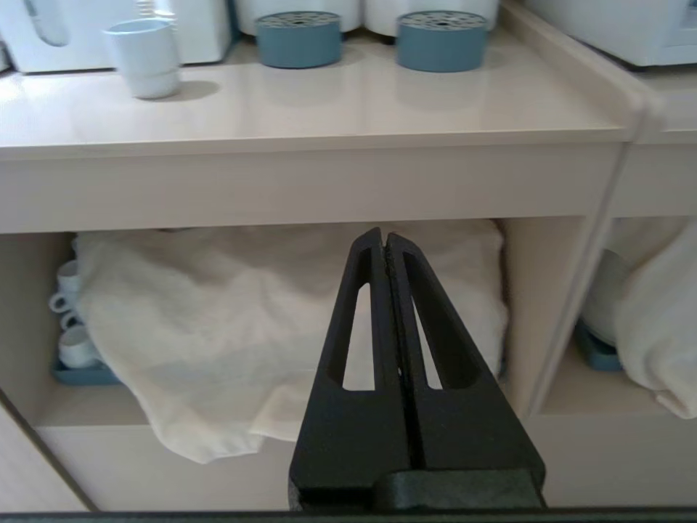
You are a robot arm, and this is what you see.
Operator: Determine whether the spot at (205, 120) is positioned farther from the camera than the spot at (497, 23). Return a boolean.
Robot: False
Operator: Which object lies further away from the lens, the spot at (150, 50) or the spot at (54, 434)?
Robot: spot at (54, 434)
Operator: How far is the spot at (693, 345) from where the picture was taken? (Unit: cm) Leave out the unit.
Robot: 76.5
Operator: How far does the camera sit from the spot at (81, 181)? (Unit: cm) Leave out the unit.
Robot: 48.4
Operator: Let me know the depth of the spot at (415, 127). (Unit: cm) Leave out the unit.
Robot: 47.0
